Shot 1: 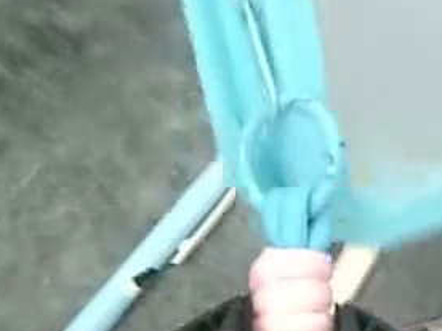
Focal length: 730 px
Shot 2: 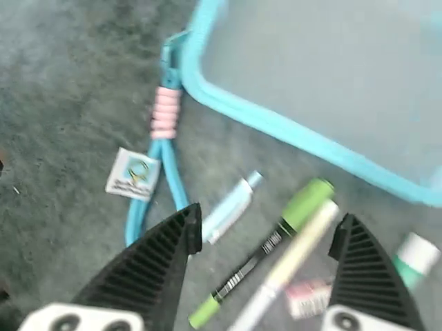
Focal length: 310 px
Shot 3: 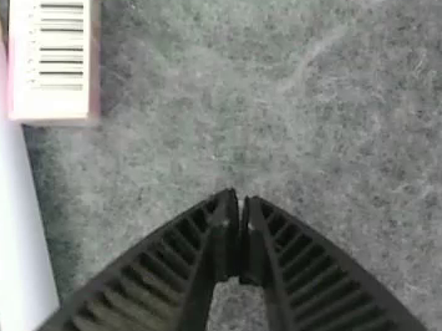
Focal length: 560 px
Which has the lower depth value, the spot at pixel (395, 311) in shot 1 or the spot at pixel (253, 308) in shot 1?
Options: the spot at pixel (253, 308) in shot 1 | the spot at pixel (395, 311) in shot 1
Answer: the spot at pixel (253, 308) in shot 1
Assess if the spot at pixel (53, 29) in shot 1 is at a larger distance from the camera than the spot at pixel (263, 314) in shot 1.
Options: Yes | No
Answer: Yes
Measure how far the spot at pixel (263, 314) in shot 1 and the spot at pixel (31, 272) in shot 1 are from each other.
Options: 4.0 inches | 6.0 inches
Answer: 6.0 inches
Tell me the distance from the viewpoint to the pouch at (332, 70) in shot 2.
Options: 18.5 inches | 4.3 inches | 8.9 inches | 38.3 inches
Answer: 8.9 inches
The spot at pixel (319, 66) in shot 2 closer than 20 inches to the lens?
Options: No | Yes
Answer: Yes
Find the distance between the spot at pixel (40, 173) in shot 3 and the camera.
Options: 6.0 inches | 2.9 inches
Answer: 6.0 inches
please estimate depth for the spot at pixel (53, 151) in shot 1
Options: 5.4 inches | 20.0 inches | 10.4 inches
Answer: 10.4 inches
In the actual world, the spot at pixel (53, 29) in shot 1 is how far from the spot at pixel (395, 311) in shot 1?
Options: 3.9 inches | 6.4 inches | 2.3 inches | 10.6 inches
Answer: 6.4 inches
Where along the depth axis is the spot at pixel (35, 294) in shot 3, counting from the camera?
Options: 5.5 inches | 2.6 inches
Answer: 5.5 inches
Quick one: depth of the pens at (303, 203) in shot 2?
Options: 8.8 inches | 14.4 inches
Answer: 8.8 inches
